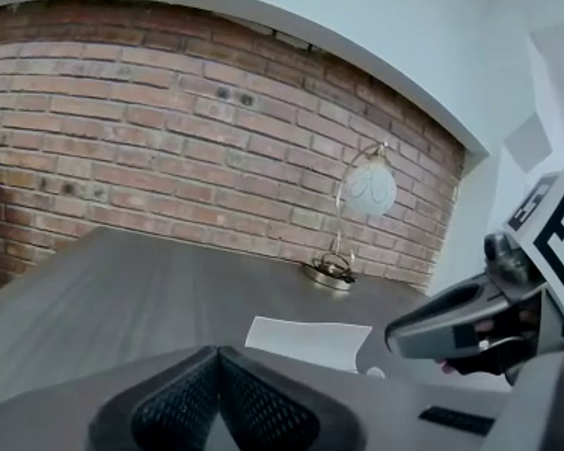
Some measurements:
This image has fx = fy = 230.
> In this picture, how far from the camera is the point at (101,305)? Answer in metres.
0.225
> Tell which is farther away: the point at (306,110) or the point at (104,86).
point at (306,110)
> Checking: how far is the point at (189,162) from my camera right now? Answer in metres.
0.588
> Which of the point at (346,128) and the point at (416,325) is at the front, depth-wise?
point at (416,325)
